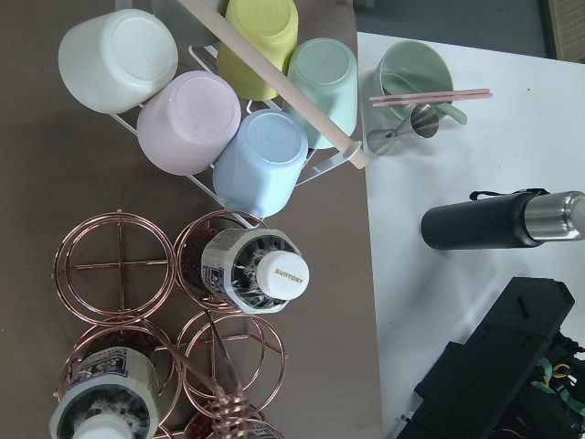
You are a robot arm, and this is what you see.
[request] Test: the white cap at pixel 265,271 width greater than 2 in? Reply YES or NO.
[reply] NO.
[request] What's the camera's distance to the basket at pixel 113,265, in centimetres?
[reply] 42.8 cm.
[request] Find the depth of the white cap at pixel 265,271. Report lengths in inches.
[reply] 10.4 in.
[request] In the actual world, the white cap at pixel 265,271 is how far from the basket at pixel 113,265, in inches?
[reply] 9.1 in.
